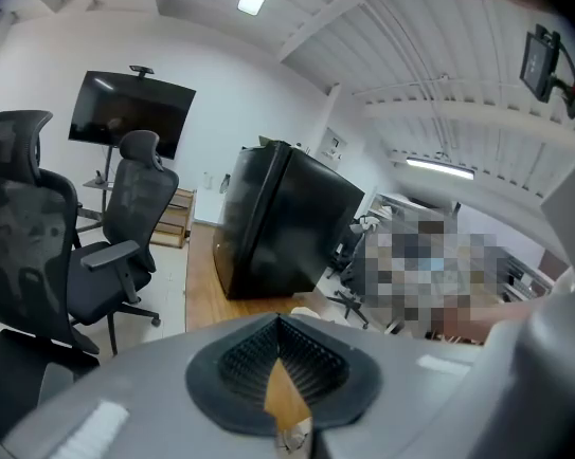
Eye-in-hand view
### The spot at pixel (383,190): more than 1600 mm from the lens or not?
yes

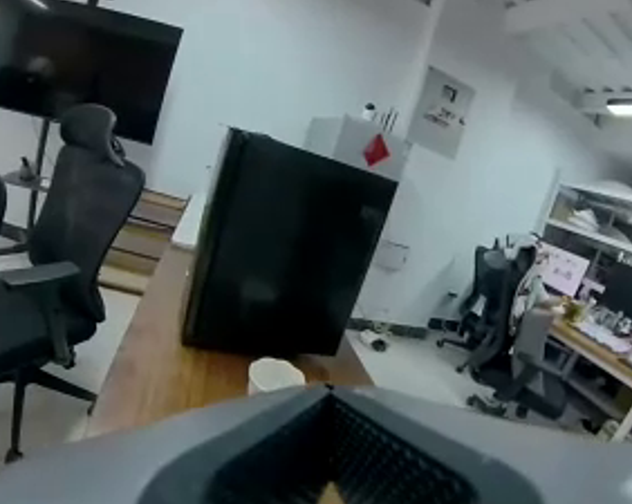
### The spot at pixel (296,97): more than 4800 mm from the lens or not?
no

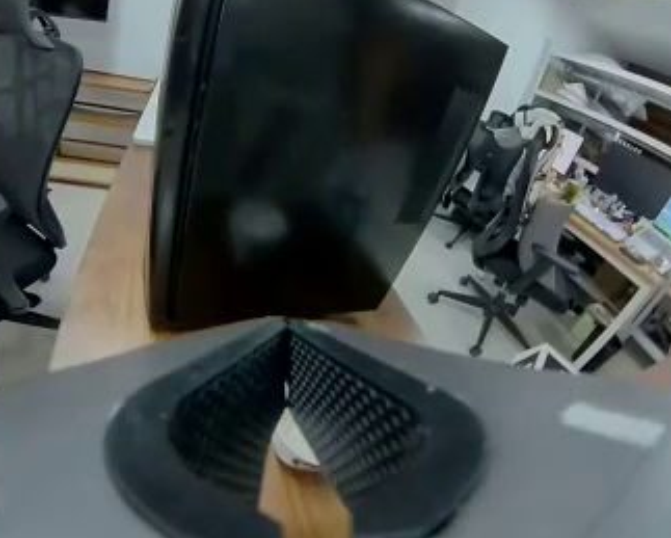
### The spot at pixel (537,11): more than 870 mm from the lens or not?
yes

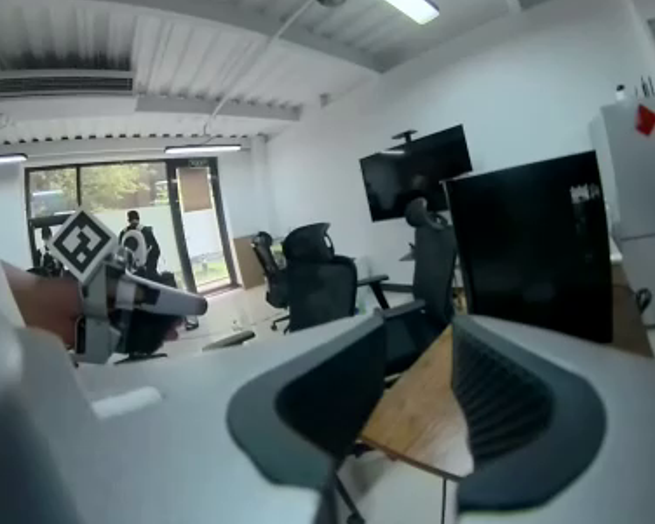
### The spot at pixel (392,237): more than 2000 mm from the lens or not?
yes

